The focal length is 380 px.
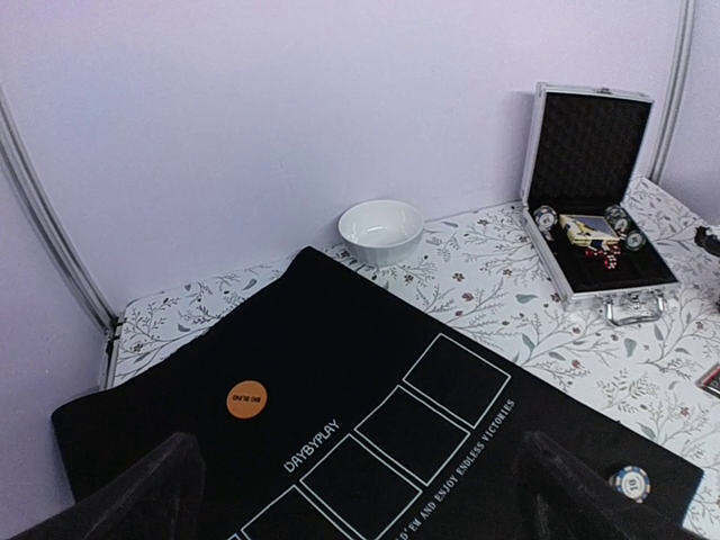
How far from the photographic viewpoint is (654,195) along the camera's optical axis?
2.138ft

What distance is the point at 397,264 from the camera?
55.6cm

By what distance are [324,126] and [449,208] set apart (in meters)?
0.263

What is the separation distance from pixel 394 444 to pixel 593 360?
26.0 cm

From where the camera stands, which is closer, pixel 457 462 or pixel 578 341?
pixel 457 462

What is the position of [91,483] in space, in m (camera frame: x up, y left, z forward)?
(-0.240, 0.292, 0.306)

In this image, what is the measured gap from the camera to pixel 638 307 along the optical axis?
0.440 meters

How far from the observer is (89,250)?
472 mm

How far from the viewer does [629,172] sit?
1.741 feet

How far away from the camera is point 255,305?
1.678 ft

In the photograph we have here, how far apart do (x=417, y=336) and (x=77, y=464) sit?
0.431 m

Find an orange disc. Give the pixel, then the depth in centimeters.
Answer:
(246,398), 40.2 centimeters

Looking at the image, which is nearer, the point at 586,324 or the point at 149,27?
the point at 149,27

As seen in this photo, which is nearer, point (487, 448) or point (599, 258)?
point (487, 448)

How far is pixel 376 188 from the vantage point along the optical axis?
56.5cm

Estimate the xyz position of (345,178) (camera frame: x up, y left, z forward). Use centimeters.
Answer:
(12.5, 1.5, 53.9)

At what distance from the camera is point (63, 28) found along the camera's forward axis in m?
0.294

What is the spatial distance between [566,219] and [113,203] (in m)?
0.681
